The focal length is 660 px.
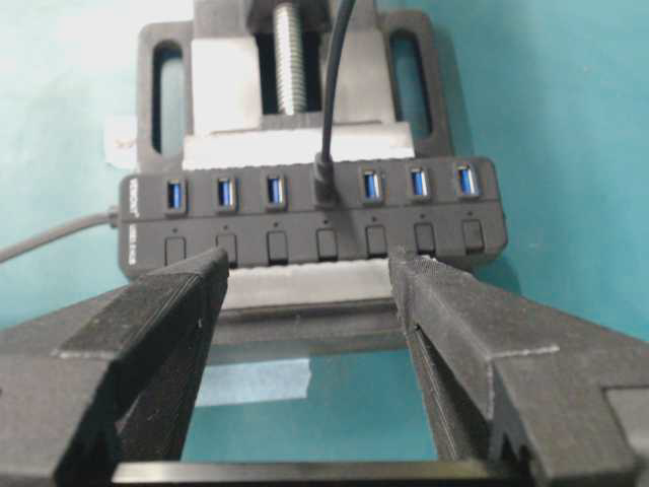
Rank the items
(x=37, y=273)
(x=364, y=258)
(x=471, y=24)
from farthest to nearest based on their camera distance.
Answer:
(x=471, y=24) → (x=37, y=273) → (x=364, y=258)

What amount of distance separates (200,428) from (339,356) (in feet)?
0.237

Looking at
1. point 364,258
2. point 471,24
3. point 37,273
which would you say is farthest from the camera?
point 471,24

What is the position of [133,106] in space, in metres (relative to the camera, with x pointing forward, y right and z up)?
(0.356, -0.101, 0.078)

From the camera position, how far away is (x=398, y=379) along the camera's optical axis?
312mm

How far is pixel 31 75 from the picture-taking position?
0.359 metres

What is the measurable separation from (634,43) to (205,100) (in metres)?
0.250

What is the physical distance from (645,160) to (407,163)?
0.506 ft

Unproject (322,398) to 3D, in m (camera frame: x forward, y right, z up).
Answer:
(0.309, 0.001, -0.069)

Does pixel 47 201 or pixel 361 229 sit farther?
pixel 47 201

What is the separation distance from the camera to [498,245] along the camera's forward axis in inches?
10.92

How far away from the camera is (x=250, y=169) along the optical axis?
28.4 centimetres

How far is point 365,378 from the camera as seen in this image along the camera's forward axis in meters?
0.312

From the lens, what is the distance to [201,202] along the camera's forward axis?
0.909 feet

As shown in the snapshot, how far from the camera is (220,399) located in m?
0.306

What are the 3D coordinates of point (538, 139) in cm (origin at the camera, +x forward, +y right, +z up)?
(35.8, 11.9, 6.0)

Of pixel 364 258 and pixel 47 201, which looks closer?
pixel 364 258

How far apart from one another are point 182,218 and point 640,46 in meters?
0.285

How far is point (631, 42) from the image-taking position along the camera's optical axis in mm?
382

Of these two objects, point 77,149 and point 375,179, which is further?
point 77,149

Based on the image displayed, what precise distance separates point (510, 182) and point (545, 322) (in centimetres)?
26.2

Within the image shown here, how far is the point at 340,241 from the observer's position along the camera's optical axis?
27.5cm

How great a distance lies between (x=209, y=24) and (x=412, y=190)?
14.7 cm
